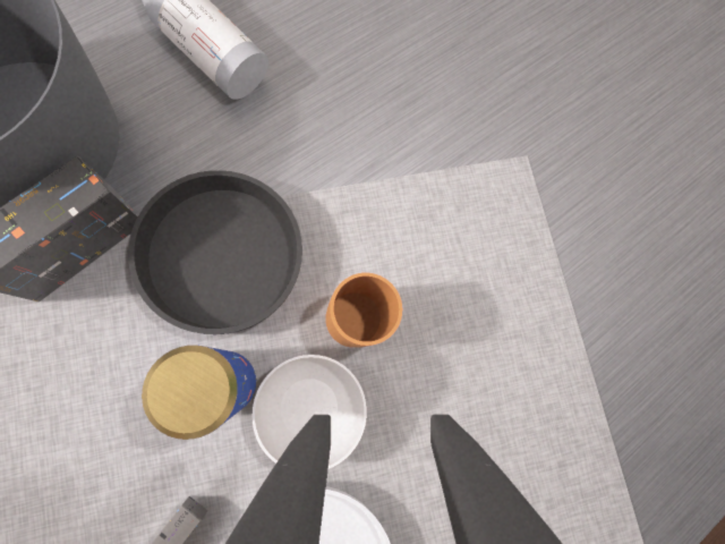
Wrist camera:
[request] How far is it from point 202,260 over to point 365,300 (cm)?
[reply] 14.8 centimeters
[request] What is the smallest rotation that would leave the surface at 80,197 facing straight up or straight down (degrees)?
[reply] 0 degrees
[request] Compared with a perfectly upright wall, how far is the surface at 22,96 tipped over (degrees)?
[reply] 90 degrees
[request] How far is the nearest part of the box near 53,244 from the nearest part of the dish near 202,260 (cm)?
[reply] 0.5 centimeters
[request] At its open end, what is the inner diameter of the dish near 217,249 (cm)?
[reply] 13.0 centimeters
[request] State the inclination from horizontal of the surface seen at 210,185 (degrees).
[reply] 81 degrees
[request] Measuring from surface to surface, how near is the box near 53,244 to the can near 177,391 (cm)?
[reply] 12.6 centimeters
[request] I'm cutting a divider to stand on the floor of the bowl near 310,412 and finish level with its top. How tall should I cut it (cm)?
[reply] 3.9 centimeters
